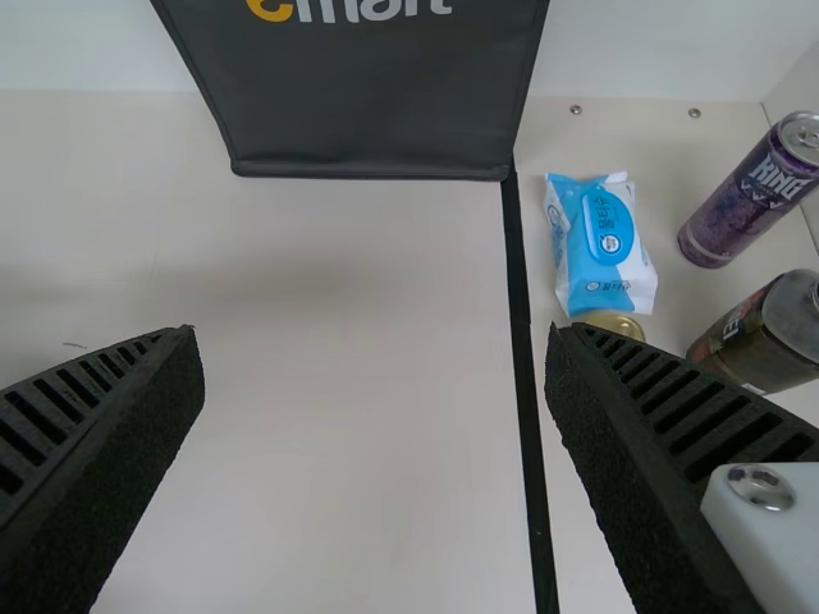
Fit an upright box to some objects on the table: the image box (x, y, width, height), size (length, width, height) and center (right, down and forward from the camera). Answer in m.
- blue wet wipes pack: [544, 173, 114, 143], [0.138, 0.086, 0.060], [0.175, -0.061, 0.477] m

